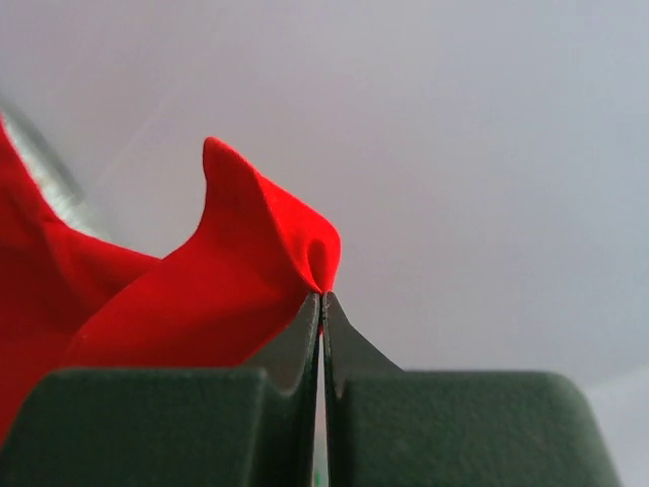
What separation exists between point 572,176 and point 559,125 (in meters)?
0.073

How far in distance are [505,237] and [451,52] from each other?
28.5 cm

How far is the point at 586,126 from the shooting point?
533 mm

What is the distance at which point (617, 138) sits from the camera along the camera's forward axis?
52.5 cm

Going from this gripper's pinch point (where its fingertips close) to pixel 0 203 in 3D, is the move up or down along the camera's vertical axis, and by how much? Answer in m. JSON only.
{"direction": "up", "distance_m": 0.046}

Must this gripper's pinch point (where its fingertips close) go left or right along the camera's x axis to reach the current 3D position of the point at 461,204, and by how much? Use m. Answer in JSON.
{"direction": "right", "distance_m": 0.214}

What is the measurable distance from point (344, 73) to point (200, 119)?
0.922ft

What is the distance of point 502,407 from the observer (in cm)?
3.2

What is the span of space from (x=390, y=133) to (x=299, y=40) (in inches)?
8.31

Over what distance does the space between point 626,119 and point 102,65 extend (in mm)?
876

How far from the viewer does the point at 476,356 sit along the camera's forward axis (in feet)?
2.210

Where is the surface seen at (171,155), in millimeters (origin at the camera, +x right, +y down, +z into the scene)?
(-296, -178, 767)

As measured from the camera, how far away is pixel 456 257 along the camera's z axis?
0.641 metres

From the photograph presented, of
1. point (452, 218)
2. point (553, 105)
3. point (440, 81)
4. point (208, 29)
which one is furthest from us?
point (208, 29)

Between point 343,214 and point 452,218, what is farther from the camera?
point 343,214

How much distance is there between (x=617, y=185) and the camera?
538mm

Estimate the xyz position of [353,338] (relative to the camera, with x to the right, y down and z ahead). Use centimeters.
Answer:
(0.7, 2.2, 9.8)

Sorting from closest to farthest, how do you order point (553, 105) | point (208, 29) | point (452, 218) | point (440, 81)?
point (553, 105) → point (440, 81) → point (452, 218) → point (208, 29)

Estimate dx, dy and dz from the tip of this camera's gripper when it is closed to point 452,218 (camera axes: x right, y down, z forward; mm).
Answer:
(203, -65, 478)

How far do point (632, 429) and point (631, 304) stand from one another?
0.170 meters

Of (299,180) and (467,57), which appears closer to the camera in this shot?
(467,57)

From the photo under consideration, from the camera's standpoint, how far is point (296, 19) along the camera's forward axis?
0.629m

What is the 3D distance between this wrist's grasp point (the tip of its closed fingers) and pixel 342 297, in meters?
0.585

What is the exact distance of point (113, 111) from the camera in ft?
2.561

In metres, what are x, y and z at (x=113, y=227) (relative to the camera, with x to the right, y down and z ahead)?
(-0.458, -0.044, 0.856)

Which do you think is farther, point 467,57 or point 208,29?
point 208,29

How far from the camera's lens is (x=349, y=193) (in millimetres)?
674
